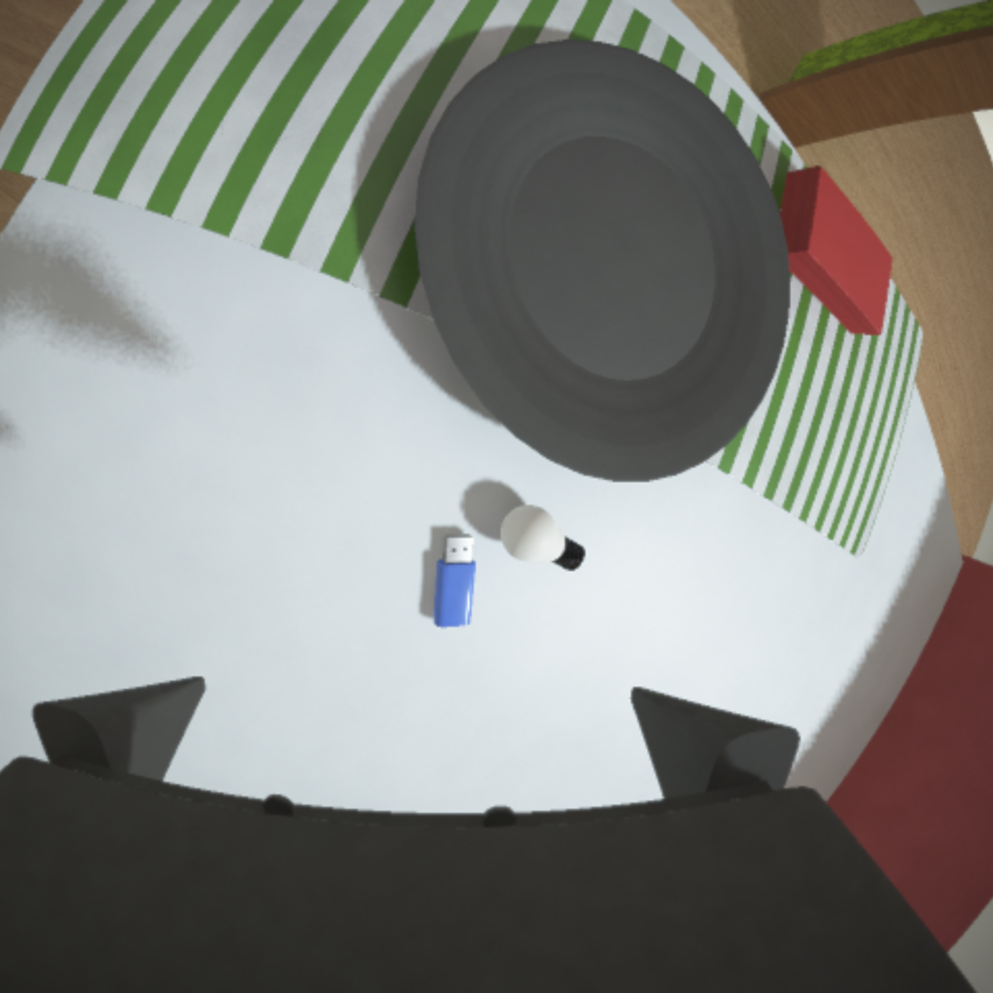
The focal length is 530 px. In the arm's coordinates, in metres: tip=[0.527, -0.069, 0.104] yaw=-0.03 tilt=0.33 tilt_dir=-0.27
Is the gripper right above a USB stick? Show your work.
USB stick: pixel (454, 582)
Spot straight below the gripper: (349, 548)
Offset right in the image ~ 0.045 m
Offset up in the image ~ -0.018 m
Image right, in the arm's axes = (cos(yaw), sin(yaw)) = (cos(-0.03), sin(-0.03)) = (1.000, -0.030)
Image up, in the arm's axes = (-sin(yaw), cos(yaw)) = (0.030, 1.000)
Move = offset right * image right + offset up * image up = 0.045 * (1.000, -0.030) + (-0.018) * (0.030, 1.000) = (0.044, -0.019) m
Goal = tip + move = (0.527, -0.069) + (0.044, -0.019) = (0.571, -0.088) m
Length of the move = sqrt(0.044**2 + (-0.019)**2) = 0.048 m
Lined up (within 0.02 m)? 0.048 >= 0.02, so no
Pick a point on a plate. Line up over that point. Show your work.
Plate: pixel (603, 259)
Spot straight below the gripper: (349, 548)
Offset right in the image ~ 0.116 m
Offset up in the image ~ 0.129 m
Image right, in the arm's axes = (cos(yaw), sin(yaw)) = (cos(-0.03), sin(-0.03)) = (1.000, -0.030)
Image up, in the arm's axes = (-sin(yaw), cos(yaw)) = (0.030, 1.000)
Move = offset right * image right + offset up * image up = 0.116 * (1.000, -0.030) + 0.129 * (0.030, 1.000) = (0.120, 0.126) m
Goal = tip + move = (0.527, -0.069) + (0.120, 0.126) = (0.647, 0.057) m
Length of the move = sqrt(0.120**2 + 0.126**2) = 0.174 m
Lined up before the move (within 0.02 m)? 0.174 >= 0.02, so no
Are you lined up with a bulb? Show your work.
Bulb: pixel (538, 538)
Spot straight below the gripper: (349, 548)
Offset right in the image ~ 0.077 m
Offset up in the image ~ 0.005 m
Image right, in the arm's axes = (cos(yaw), sin(yaw)) = (cos(-0.03), sin(-0.03)) = (1.000, -0.030)
Image up, in the arm's axes = (-sin(yaw), cos(yaw)) = (0.030, 1.000)
Move = offset right * image right + offset up * image up = 0.077 * (1.000, -0.030) + 0.005 * (0.030, 1.000) = (0.077, 0.003) m
Goal = tip + move = (0.527, -0.069) + (0.077, 0.003) = (0.604, -0.066) m
Length of the move = sqrt(0.077**2 + 0.003**2) = 0.077 m
Lined up (within 0.02 m)? 0.077 >= 0.02, so no
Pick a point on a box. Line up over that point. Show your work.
Box: pixel (834, 251)
Spot straight below the gripper: (349, 548)
Offset right in the image ~ 0.278 m
Offset up in the image ~ 0.163 m
Image right, in the arm's axes = (cos(yaw), sin(yaw)) = (cos(-0.03), sin(-0.03)) = (1.000, -0.030)
Image up, in the arm's axes = (-sin(yaw), cos(yaw)) = (0.030, 1.000)
Move = offset right * image right + offset up * image up = 0.278 * (1.000, -0.030) + 0.163 * (0.030, 1.000) = (0.283, 0.155) m
Goal = tip + move = (0.527, -0.069) + (0.283, 0.155) = (0.810, 0.086) m
Length of the move = sqrt(0.283**2 + 0.155**2) = 0.323 m
Lined up before the move (within 0.02 m)? 0.323 >= 0.02, so no
